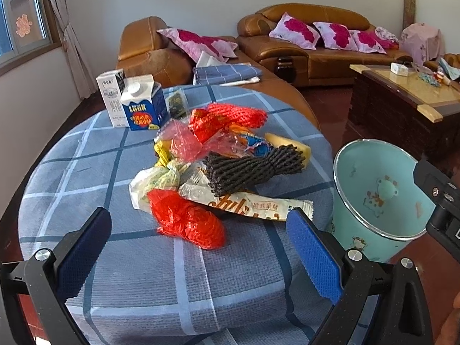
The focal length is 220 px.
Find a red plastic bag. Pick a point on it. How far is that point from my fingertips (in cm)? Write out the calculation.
Where the fingertips would meet: pixel (198, 205), depth ≈ 13.1 cm
Red plastic bag: pixel (189, 220), depth ≈ 21.2 cm
Ahead = object depth - fingertip depth = 21.2 - 13.1 = 8.1 cm
Right of the fingertips ≈ -0.9 cm
Down from the fingertips ≈ 3.7 cm
Total distance = sqrt(ahead^2 + right^2 + down^2) = sqrt(8.1^2 + (-0.9)^2 + 3.7^2) = 9.0 cm
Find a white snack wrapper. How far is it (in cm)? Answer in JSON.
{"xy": [254, 204], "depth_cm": 21.9}
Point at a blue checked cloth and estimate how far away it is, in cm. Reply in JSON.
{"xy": [92, 164], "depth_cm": 39.0}
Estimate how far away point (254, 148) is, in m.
0.299
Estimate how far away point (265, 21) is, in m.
2.023
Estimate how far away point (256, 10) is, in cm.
221.9
